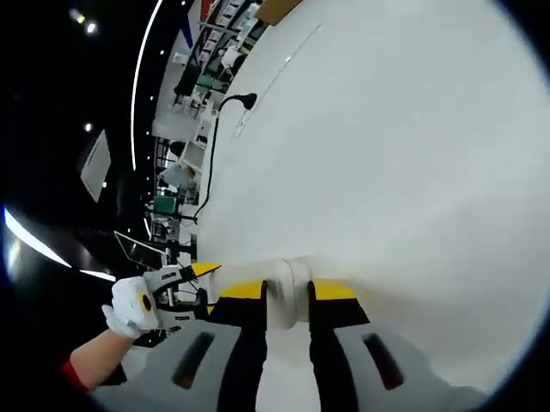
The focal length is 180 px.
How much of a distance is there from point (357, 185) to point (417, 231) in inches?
2.02

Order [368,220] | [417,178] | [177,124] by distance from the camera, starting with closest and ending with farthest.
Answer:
1. [417,178]
2. [368,220]
3. [177,124]

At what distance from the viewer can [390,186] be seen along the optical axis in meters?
0.094

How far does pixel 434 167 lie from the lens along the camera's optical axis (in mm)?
71

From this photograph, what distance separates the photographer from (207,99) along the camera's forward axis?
11.331 feet

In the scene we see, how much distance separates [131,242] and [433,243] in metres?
0.819

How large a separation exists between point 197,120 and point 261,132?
6.388 meters

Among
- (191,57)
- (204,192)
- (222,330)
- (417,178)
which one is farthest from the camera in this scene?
(191,57)

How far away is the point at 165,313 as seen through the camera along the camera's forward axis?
0.186 metres

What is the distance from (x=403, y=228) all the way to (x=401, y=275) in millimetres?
26

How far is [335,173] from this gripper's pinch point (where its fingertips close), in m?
0.080

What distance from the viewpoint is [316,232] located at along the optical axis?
139 millimetres

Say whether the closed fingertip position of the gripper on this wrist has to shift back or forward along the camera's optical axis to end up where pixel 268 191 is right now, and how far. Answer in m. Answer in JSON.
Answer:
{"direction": "forward", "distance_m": 0.086}

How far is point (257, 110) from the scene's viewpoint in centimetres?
30.8

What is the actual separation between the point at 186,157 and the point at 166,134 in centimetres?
433.9

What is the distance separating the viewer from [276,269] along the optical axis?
0.393 feet

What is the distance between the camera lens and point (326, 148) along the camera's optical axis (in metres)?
0.145

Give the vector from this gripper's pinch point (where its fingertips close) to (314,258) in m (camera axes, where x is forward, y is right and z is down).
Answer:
(0.007, 0.012, -0.010)

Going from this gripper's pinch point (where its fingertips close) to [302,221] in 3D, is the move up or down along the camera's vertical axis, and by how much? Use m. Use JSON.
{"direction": "up", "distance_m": 0.037}

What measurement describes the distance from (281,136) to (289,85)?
8.6cm

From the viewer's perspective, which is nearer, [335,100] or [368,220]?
[368,220]

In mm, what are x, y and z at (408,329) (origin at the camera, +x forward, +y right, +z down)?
(62, 68, 71)

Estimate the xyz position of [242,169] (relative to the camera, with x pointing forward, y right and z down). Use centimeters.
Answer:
(30.7, -7.2, -5.3)

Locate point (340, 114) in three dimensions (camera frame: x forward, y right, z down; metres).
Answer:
(0.135, 0.047, -0.072)

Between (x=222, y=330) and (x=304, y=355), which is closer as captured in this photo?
(x=222, y=330)

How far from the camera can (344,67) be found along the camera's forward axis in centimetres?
13.5
